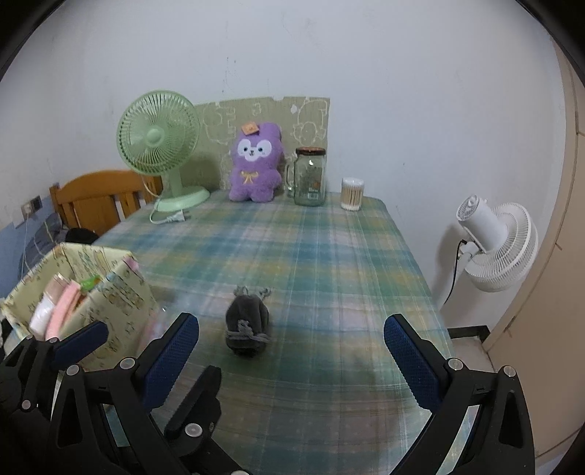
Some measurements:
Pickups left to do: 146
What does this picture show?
It shows a table against a pale wall with a fan, a purple plush toy, a glass jar and other items on it, seen past black gripper parts.
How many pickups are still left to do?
146 pickups
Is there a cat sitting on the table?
No, there is no cat on the table.
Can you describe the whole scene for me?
A table with a patterned cover stands against a pale wall, holding a green fan, a purple plush toy, a lidded glass jar, a small white tub and a dark object near the middle. A printed box with things inside sits at the left near a wooden piece of furniture, and a white fan stands to the right of the table. Black gripper parts fill the lower corners of the view.
Camera distance of the purple plush at pixel (x=254, y=164)?
~53.1 centimeters
